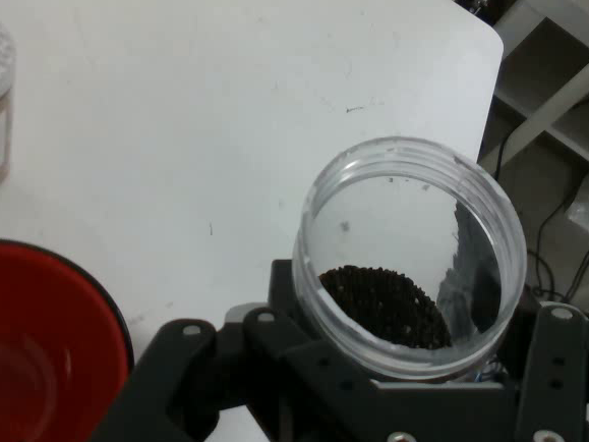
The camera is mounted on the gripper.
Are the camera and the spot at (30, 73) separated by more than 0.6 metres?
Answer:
nope
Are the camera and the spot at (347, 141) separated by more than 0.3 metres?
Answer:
yep
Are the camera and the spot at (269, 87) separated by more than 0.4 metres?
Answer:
yep
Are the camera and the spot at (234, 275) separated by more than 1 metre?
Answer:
nope
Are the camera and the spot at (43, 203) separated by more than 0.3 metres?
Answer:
yep
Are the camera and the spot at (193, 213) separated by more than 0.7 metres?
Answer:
nope
